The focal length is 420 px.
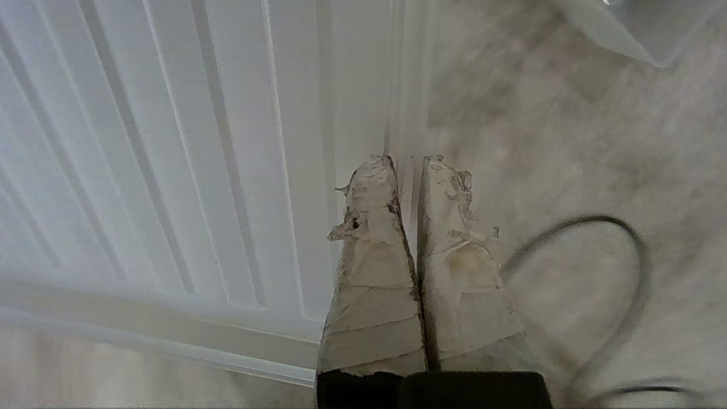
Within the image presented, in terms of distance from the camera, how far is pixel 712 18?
402mm

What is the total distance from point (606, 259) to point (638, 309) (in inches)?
3.82

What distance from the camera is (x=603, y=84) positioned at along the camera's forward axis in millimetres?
405

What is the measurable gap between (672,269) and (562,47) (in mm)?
313

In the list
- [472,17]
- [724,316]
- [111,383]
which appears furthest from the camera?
[724,316]

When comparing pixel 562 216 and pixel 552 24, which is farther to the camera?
pixel 562 216

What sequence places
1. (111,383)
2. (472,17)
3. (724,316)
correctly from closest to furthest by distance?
1. (472,17)
2. (111,383)
3. (724,316)

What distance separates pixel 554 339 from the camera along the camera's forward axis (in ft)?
1.669

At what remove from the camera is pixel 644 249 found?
0.481 m

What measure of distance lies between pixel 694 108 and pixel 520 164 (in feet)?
0.650

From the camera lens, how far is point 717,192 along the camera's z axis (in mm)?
471

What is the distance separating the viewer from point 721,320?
0.541 metres

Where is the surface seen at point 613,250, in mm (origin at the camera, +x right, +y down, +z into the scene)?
(285, 53, 475)

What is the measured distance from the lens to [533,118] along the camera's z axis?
40.8 centimetres

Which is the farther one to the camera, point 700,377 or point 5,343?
point 700,377

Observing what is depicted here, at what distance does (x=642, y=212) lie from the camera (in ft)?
1.521

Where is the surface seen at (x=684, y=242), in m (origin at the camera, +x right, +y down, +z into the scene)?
(0.377, 0.044, 0.487)

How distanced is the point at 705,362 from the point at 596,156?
36.5cm

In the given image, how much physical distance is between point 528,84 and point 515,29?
0.170 ft

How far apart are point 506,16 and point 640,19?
11.1 cm

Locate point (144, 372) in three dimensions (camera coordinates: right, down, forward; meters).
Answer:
(-0.231, 0.177, 0.450)

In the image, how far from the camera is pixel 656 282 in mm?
502

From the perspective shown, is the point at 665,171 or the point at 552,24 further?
the point at 665,171
